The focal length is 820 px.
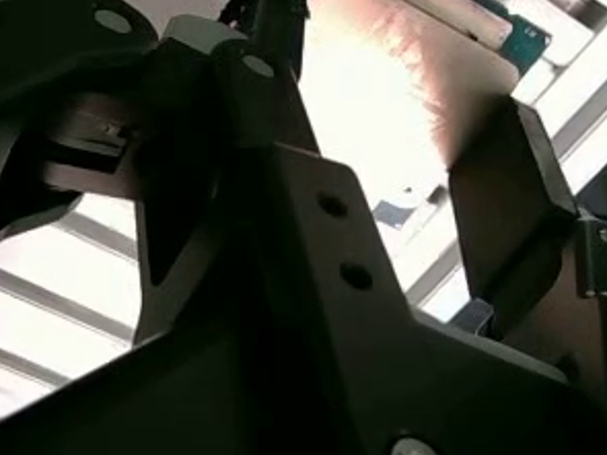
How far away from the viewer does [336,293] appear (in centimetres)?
7.9

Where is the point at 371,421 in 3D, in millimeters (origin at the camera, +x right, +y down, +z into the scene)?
(6, 16, 69)

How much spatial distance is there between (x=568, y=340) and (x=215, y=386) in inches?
1.99

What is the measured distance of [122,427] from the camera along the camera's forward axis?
0.224 feet

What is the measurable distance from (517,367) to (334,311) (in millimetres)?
27

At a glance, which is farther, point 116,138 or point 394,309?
point 116,138

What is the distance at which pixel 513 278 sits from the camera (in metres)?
0.134

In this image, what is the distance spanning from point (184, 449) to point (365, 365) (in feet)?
0.055

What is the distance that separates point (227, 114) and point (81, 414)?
0.045 metres

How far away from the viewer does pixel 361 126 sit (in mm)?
155

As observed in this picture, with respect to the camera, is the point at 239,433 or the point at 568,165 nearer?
the point at 239,433

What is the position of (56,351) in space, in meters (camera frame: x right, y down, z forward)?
(-0.097, 0.048, 0.334)

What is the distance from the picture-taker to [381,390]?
0.072 meters

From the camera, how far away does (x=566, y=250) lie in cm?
12.1

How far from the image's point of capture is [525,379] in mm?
92

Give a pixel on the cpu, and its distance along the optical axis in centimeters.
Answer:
(402, 79), 14.9 centimeters

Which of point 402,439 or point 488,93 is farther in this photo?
point 488,93

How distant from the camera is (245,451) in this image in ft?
0.235
